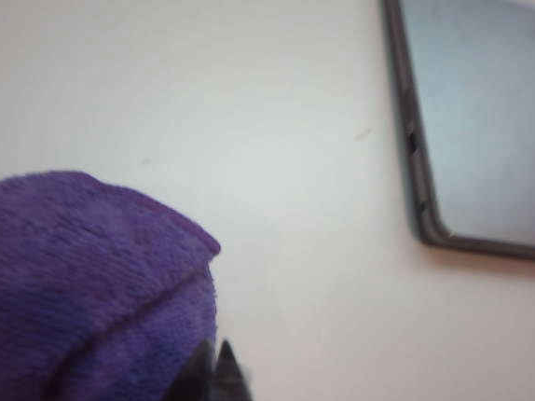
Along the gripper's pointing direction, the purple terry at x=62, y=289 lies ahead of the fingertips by 0.03 meters.
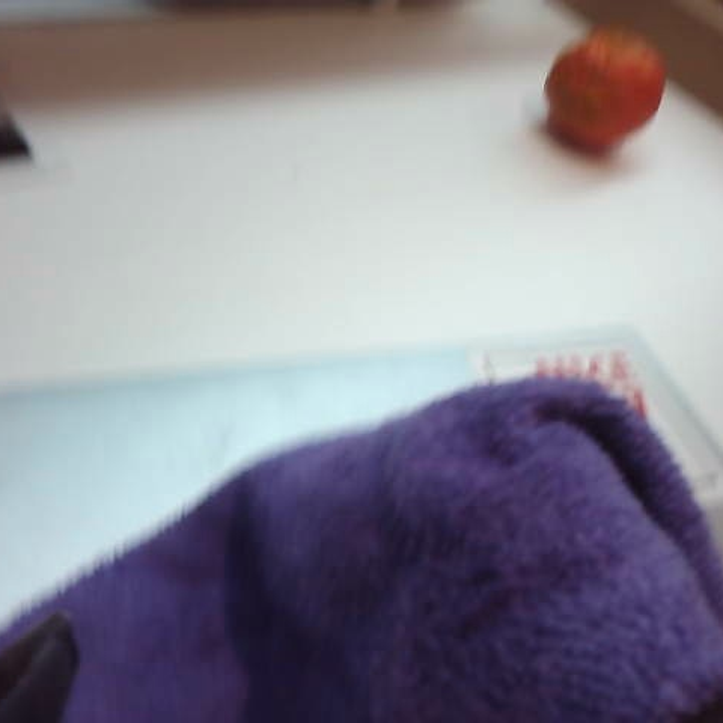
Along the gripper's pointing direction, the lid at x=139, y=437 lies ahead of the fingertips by 0.12 meters.
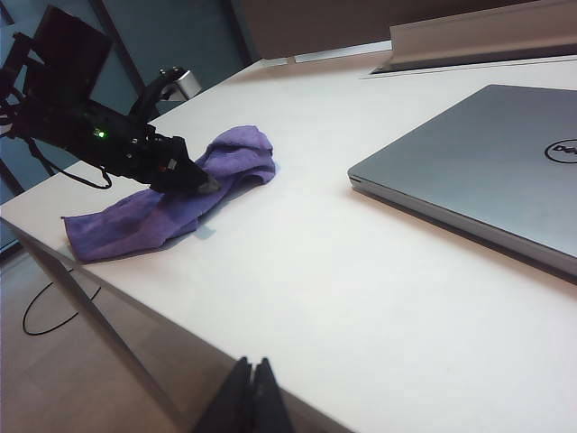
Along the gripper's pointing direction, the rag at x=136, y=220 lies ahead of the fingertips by 0.36 meters.
